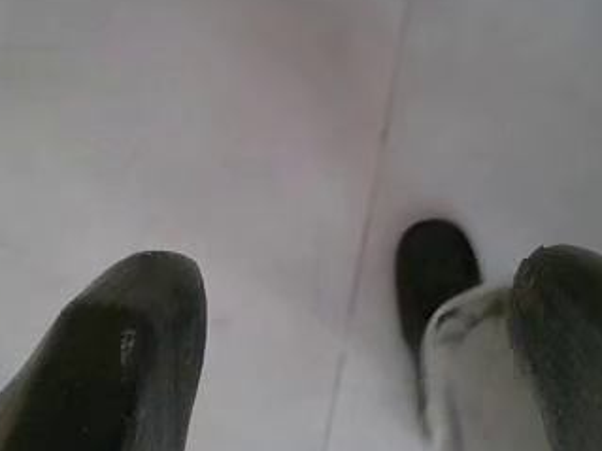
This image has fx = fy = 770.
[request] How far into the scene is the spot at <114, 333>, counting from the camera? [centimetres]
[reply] 7.2
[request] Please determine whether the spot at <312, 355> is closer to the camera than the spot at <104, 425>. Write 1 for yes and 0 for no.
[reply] 0
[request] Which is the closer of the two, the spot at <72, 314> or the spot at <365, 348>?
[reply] spot at <72, 314>
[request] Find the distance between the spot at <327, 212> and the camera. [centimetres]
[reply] 63.8
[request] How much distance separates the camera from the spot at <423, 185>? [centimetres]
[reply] 63.1
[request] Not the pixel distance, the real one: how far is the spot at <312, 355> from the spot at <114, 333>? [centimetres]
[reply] 58.1
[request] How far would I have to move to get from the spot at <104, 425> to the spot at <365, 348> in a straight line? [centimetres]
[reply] 58.8
